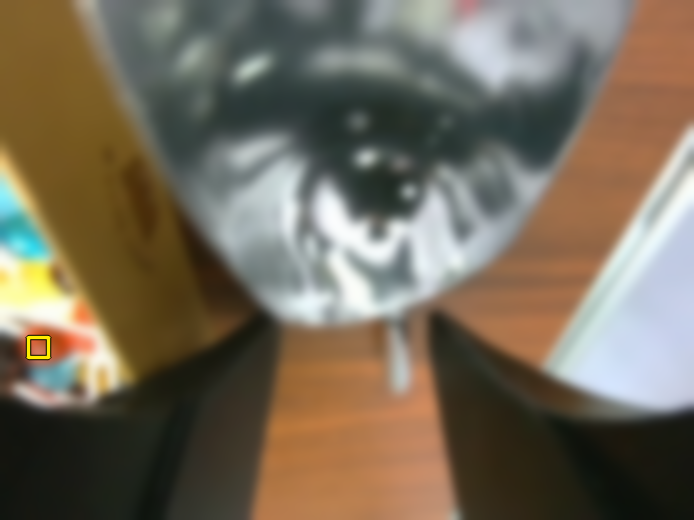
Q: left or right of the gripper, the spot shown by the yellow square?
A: Left.
